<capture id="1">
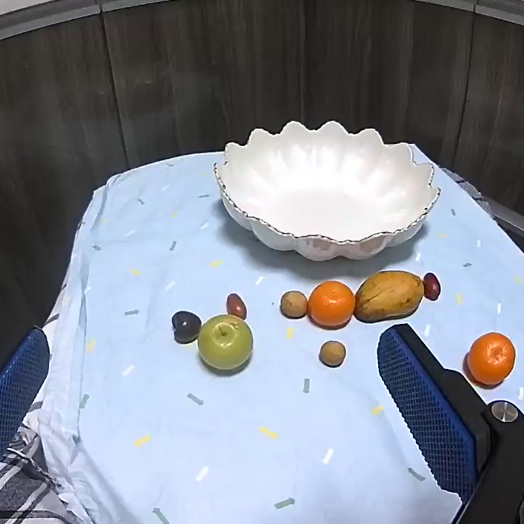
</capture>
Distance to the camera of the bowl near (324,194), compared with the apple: farther.
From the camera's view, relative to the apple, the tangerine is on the right.
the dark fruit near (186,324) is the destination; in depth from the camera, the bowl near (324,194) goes closer
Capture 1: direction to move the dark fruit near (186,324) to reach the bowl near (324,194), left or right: right
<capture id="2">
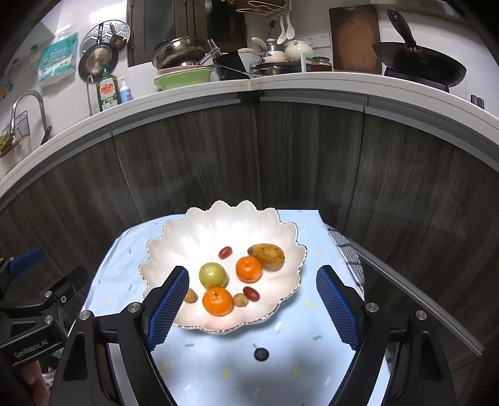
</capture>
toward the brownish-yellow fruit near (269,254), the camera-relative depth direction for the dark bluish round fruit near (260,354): farther
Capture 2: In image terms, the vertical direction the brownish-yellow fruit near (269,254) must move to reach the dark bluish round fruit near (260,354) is down.
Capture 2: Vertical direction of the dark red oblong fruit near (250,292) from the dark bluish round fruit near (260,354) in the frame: up
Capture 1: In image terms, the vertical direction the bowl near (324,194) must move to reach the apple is down.
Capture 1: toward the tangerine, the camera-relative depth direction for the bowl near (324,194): closer
